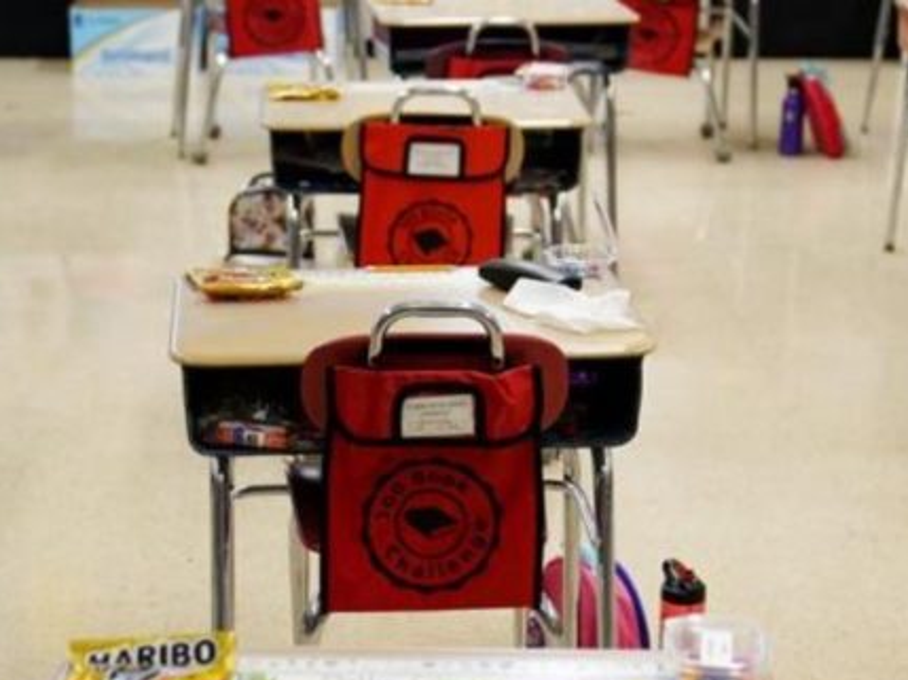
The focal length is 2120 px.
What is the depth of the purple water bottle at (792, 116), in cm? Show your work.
Opposite edges: (792, 75), (790, 157)
Actual size ≈ 32.0 cm
Size in the image = √((792 − 790)² + (157 − 75)²) = 82 px
Depth = focal length × actual size ÷ size in the image = 2120 × 32.0 ÷ 82 = 827.3 cm
